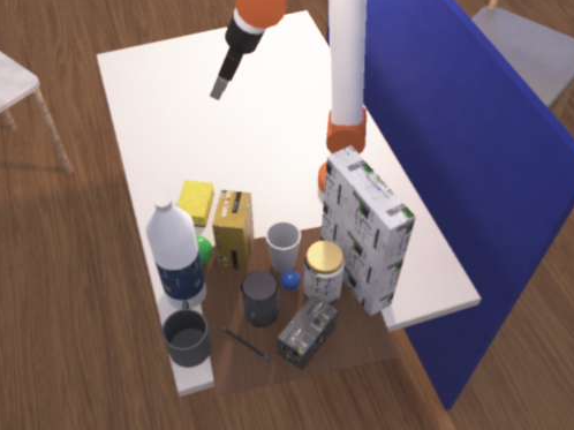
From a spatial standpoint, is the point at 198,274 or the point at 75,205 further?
the point at 75,205

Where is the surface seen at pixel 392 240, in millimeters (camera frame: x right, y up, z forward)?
(183, -44, 1067)

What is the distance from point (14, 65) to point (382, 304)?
163.9 centimetres

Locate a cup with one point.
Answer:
(282, 239)

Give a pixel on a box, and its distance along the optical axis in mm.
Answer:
(233, 229), 1227 mm

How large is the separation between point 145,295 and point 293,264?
95.7 centimetres

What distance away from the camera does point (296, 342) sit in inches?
45.37

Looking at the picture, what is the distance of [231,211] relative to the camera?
1.25 m

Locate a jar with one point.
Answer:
(323, 271)

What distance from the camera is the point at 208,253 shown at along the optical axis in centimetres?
131.2

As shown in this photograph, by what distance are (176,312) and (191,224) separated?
0.623 ft

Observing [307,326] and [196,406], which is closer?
[307,326]

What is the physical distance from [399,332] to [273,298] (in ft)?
3.18

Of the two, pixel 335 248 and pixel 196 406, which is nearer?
pixel 335 248

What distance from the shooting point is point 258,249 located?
137.5cm

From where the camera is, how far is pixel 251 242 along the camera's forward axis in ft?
4.49

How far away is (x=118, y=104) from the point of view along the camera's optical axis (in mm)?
1673

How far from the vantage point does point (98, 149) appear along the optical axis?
8.365ft

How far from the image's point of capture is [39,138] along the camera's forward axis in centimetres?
258.7

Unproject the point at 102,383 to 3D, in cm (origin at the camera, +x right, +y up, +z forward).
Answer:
(-58.9, -53.6, 191.7)
